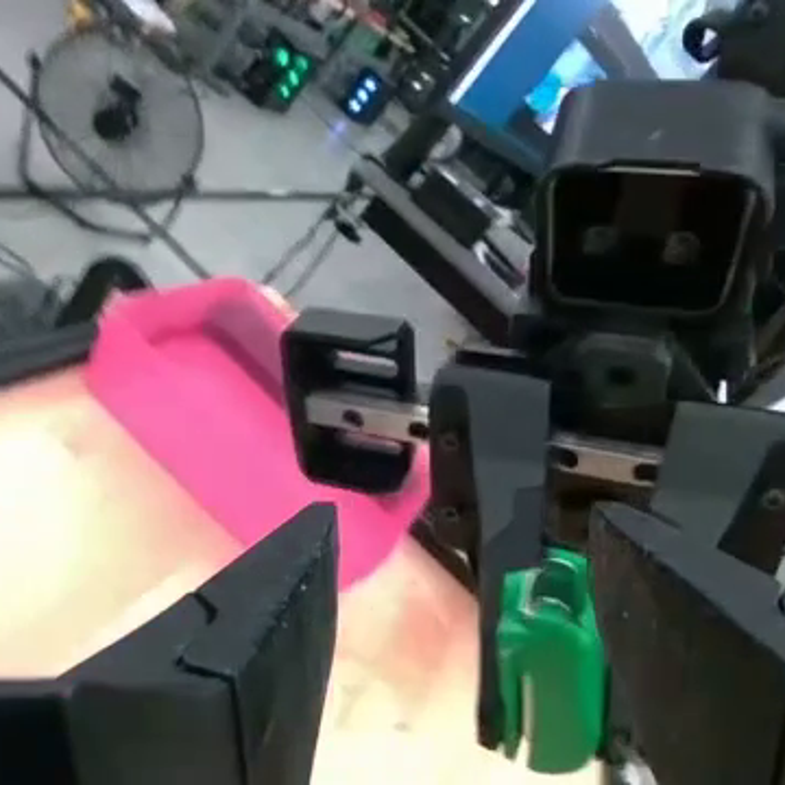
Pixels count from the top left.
In this wrist-cam shot, is the small green clip near x=548, y=629 on the left or the right side of the fingers?
right
